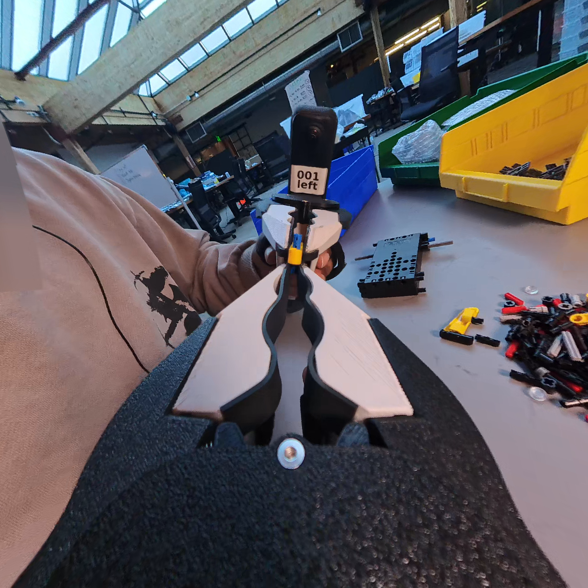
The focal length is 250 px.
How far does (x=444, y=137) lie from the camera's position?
384 mm

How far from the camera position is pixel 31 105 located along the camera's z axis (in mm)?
4190

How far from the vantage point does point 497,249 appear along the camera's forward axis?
281mm

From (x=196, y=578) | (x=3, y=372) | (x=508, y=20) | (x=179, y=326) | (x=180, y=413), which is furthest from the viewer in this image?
(x=508, y=20)

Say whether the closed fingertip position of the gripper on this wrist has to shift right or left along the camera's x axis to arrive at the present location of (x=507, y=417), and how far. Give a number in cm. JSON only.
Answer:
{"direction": "right", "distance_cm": 13.5}

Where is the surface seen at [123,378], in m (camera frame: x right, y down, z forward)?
(-0.144, 0.071, 0.208)

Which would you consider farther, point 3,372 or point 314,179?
point 314,179

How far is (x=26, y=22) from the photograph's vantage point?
12.345 ft

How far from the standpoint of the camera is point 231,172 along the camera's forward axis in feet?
15.437

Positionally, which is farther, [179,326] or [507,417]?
[179,326]

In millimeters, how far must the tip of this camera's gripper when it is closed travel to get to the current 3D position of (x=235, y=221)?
5035

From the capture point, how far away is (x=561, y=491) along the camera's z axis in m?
0.124

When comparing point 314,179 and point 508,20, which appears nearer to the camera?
point 314,179

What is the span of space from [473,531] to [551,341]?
0.653 ft

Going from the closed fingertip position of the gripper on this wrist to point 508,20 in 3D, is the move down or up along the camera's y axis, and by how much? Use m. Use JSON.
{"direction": "up", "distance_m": 2.336}

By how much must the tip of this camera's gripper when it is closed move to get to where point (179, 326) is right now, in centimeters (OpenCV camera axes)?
(-13.9, 5.3, 14.6)

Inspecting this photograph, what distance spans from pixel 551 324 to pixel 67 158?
7316 millimetres

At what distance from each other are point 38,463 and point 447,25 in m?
7.959

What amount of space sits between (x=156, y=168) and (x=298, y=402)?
325.7 centimetres

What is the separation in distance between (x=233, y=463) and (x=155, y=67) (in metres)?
6.041

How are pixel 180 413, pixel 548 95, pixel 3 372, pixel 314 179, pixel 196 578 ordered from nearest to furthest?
pixel 196 578, pixel 180 413, pixel 3 372, pixel 314 179, pixel 548 95

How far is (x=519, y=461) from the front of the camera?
0.138m

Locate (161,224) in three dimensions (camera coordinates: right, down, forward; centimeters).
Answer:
(-20.6, -10.9, 38.4)

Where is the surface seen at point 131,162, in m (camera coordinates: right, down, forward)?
(-1.777, -1.440, 2.694)

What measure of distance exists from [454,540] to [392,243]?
0.337 meters

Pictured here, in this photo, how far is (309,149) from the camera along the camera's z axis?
0.250 metres

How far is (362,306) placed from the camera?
11.93 inches
